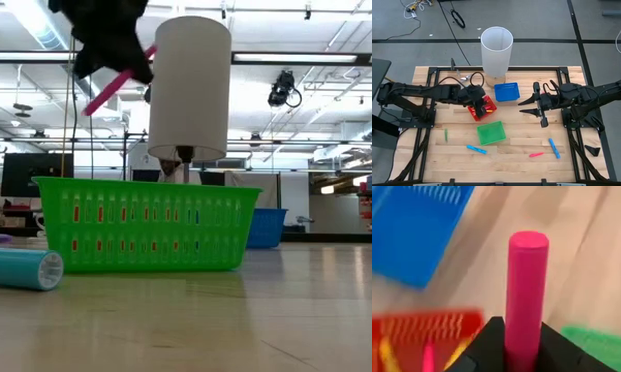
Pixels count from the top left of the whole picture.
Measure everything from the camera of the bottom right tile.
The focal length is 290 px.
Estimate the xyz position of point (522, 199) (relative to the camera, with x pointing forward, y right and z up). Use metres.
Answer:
(0.402, 0.035, 0.109)

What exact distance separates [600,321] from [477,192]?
0.751ft

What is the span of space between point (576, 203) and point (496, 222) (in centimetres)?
12.2

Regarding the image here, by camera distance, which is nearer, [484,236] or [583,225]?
[484,236]

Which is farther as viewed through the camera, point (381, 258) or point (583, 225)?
point (583, 225)

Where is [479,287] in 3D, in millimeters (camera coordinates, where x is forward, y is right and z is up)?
(340, -20, -9)

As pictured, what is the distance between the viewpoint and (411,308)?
315 mm

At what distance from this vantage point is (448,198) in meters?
0.369

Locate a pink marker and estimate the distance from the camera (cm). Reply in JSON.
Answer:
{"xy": [525, 312], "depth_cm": 7.3}

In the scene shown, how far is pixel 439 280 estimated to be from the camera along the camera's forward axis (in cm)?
33.4

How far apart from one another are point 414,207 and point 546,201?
17.9 cm

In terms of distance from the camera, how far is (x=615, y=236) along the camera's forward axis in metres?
0.404

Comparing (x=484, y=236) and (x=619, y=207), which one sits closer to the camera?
(x=484, y=236)

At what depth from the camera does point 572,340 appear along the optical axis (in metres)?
0.291

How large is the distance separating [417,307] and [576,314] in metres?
0.183

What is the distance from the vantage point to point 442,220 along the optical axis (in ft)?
1.193

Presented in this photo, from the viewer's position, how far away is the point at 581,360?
2.79 inches

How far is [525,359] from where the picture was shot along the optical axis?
7.9cm
